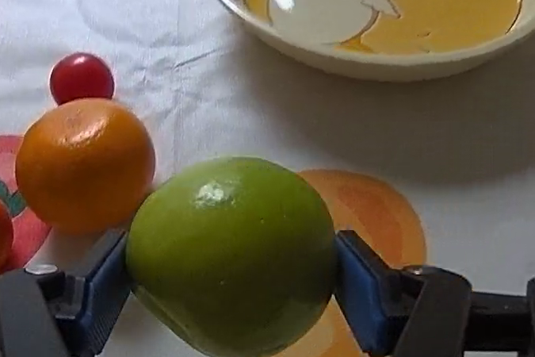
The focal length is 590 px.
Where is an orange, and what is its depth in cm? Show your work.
Location: (85, 160)
Edges: (85, 98), (85, 232)
Size in pixels = 232 - 98 = 134 px
Real size ≈ 5.5 cm
Depth = focal length · real size / size in pixels = 590 · 5.5 / 134 = 24.2 cm
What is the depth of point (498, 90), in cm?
27.1
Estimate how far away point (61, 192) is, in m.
0.23
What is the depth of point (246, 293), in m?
0.12
